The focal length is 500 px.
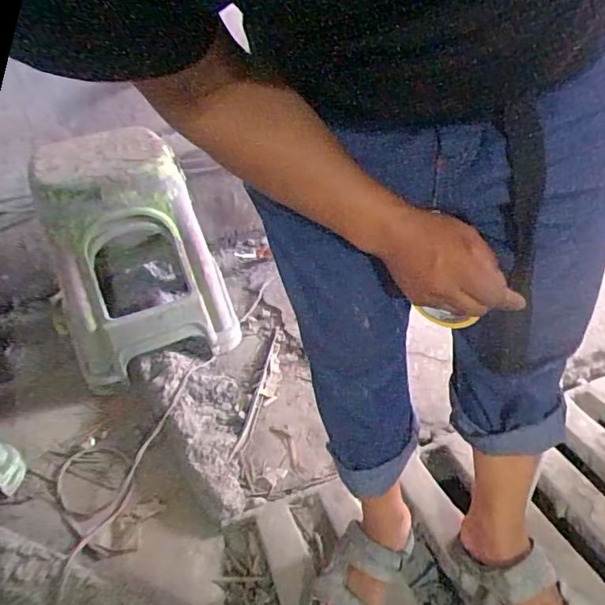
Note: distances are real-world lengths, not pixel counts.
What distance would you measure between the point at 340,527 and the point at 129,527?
37.4 cm

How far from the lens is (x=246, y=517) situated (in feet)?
2.875

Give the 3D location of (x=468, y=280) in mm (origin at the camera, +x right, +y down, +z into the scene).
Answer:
(141, -18, 421)

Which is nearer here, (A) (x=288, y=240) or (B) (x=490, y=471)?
(A) (x=288, y=240)

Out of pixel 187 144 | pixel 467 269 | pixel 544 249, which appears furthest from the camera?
pixel 187 144

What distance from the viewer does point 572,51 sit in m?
0.428

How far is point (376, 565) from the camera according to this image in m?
0.715

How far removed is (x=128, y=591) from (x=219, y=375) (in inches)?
20.62

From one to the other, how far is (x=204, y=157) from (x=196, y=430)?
0.952 meters

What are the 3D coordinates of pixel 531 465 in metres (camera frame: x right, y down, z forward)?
(0.330, 0.235, 0.714)

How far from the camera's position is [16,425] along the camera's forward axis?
1.009 m

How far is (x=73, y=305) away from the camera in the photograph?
1036 millimetres

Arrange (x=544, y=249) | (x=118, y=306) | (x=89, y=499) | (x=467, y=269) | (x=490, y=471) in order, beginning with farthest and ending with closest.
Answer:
1. (x=118, y=306)
2. (x=89, y=499)
3. (x=490, y=471)
4. (x=544, y=249)
5. (x=467, y=269)

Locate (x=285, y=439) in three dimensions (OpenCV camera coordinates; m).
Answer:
(-0.036, 0.291, 1.052)

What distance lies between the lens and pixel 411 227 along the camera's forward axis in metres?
0.431

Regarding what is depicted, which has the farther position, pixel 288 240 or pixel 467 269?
pixel 288 240

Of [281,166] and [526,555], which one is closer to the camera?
[281,166]

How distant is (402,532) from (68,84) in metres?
1.374

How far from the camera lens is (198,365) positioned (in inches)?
48.65

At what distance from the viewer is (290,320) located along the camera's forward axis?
139.8 cm

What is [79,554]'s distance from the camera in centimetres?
80.2

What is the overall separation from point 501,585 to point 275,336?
31.11 inches

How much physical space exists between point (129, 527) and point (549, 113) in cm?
88.8
